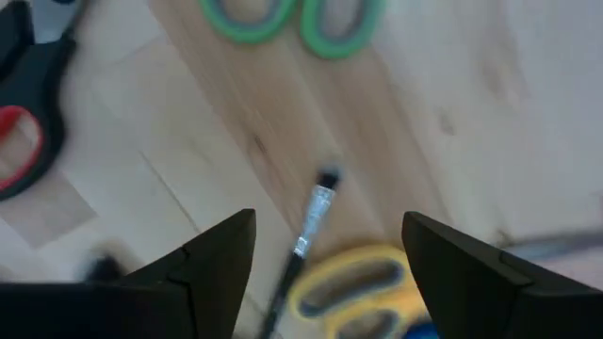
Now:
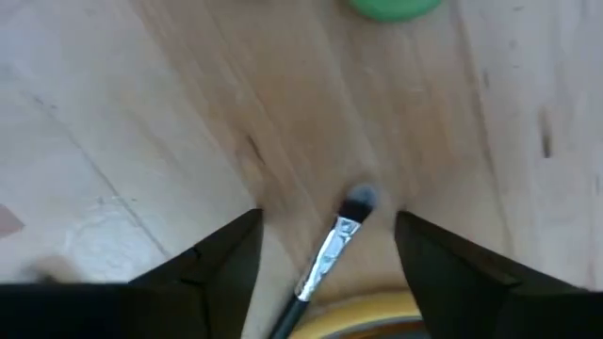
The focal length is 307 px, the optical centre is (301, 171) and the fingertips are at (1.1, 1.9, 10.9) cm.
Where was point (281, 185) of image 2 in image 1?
[279, 171]
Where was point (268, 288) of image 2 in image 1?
[271, 252]
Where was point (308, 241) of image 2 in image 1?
[300, 209]
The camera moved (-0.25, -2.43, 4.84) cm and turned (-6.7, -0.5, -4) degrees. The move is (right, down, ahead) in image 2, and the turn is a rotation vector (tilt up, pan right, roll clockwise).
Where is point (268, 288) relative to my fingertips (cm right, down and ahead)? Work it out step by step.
Match in image 1: (271, 252)
Lens distortion: small
Corrected for the turn = (271, 252) rotated by (6.7, 0.5, 4) degrees = (270, 212)
Parallax in y = 212 − 288 = -76 px
Pixels from centre = 212 − 171 = 41 px
Depth = (focal length × move down − pixels from centre × move ahead) ÷ parallax = (307 × (-2.43) − 41 × 4.84) ÷ (-76) = (-746.01 − 198.44) ÷ (-76) = -944.45 ÷ (-76) = 12.4 cm
Right of the camera = (x − centre x) × depth ÷ focal length = (268 − 301) × 12.4 ÷ 307 = -1.3 cm
Down from the camera = (y − centre y) × depth ÷ focal length = (288 − 171) × 12.4 ÷ 307 = 4.7 cm
Offset = (right, down, depth) − fingertips = (-1.3, 4.7, 12.4) − (1.1, 1.9, 10.9) = (-2.4, 2.8, 1.5) cm
Is that point where the fingertips would close? no
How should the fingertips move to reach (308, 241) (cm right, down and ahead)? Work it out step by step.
Match in image 1: (300, 209)
Lens distortion: small
Corrected for the turn = (300, 209) rotated by (6.7, 0.5, 4) degrees = (301, 173)
Parallax in y = 173 − 241 = -68 px
Pixels from centre = 173 − 171 = 2 px
Depth = (focal length × move down − pixels from centre × move ahead) ÷ parallax = (307 × (-2.43) − 2 × 4.84) ÷ (-68) = (-746.01 − 9.68) ÷ (-68) = -755.69 ÷ (-68) = 11.1 cm
Right of the camera = (x − centre x) × depth ÷ focal length = (308 − 301) × 11.1 ÷ 307 = 0.3 cm
Down from the camera = (y − centre y) × depth ÷ focal length = (241 − 171) × 11.1 ÷ 307 = 2.5 cm
Offset = (right, down, depth) − fingertips = (0.3, 2.5, 11.1) − (1.1, 1.9, 10.9) = (-0.8, 0.6, 0.2) cm
Is that point where the fingertips would close? yes
